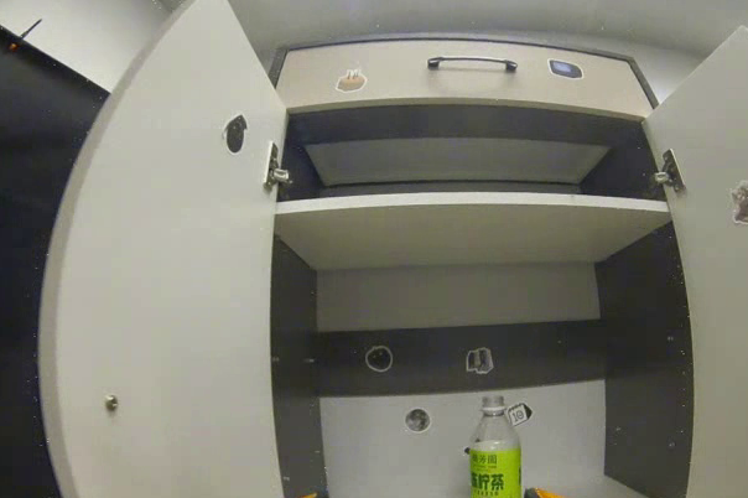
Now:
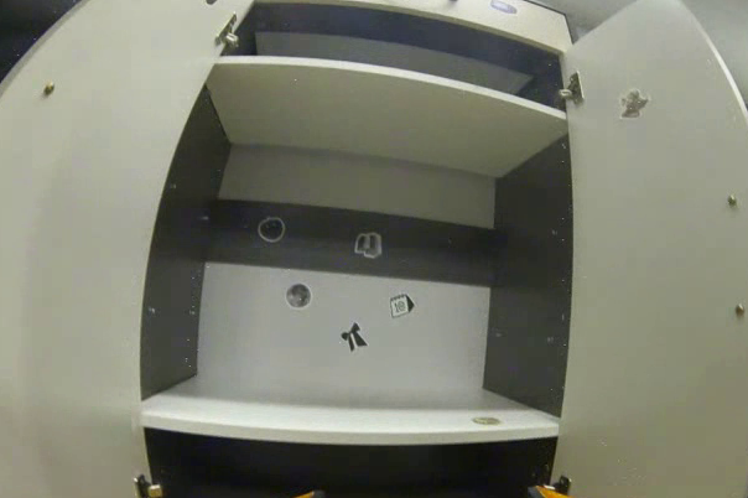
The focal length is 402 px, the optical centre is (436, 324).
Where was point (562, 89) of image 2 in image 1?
[657, 172]
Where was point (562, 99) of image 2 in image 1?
[659, 185]
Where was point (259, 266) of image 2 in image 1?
[373, 397]
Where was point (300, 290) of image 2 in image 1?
[418, 415]
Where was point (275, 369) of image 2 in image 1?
[405, 489]
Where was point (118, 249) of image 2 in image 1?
[245, 472]
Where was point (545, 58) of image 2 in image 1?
[625, 128]
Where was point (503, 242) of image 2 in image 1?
[611, 330]
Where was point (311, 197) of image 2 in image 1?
[411, 318]
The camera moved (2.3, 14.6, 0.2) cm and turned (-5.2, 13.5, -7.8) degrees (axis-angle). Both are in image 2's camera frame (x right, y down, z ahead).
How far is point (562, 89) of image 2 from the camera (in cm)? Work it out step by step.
In image 1: (657, 172)
Lens distortion: too large to triangulate
Depth by eye ≈ 43.7 cm
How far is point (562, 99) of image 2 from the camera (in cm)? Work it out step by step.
In image 1: (659, 185)
Lens distortion: too large to triangulate
Depth by eye ≈ 44.7 cm
